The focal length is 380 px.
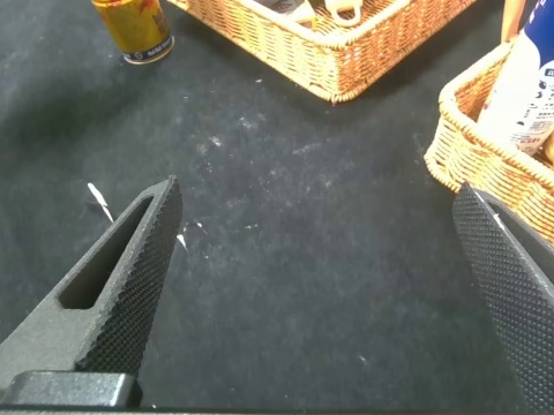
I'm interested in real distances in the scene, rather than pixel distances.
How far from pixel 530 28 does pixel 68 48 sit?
0.517 m

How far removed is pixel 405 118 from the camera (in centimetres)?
34.4

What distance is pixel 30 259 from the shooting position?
32.5 cm

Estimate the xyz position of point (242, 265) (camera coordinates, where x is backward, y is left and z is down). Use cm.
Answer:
(-29.1, 2.6, 4.5)

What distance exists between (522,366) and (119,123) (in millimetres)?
409

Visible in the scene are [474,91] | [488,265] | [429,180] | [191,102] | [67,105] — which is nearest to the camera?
[488,265]

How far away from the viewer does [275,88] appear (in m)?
0.395

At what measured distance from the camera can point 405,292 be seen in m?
0.259

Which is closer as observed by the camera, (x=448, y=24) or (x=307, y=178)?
(x=307, y=178)

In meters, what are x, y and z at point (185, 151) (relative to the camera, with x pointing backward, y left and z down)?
(-0.366, 0.088, -0.054)

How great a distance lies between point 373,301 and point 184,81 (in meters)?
0.317

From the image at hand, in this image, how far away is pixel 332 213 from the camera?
0.993 ft

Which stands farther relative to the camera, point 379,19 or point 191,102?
point 191,102

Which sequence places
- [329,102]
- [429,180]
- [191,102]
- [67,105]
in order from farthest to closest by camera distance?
[67,105] → [191,102] → [329,102] → [429,180]

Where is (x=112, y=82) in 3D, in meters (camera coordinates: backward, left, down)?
(-0.444, 0.192, -0.146)

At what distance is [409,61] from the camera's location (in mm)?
384

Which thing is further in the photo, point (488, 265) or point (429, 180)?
point (429, 180)

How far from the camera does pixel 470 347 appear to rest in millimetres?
232

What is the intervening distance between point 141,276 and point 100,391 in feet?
0.111

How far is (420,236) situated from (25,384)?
0.861 feet

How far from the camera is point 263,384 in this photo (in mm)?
243

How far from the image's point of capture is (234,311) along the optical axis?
0.893 feet

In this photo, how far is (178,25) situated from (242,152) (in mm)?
248
